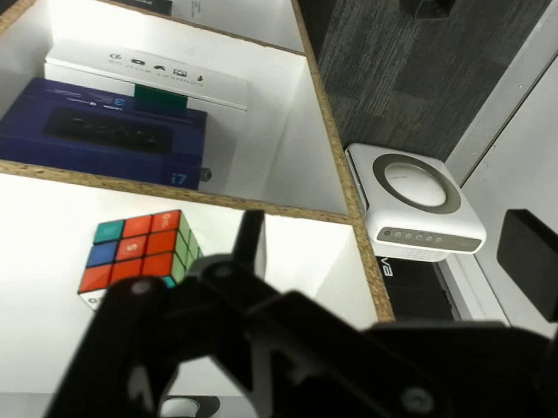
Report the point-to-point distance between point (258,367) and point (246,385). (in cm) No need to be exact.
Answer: 1 centimetre
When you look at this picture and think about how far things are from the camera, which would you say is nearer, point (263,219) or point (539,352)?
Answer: point (539,352)
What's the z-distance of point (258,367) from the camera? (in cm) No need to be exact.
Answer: 10 centimetres
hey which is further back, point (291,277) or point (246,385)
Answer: point (291,277)
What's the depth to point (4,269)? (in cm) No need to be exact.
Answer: 34 centimetres
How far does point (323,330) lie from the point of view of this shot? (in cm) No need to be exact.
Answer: 8 centimetres
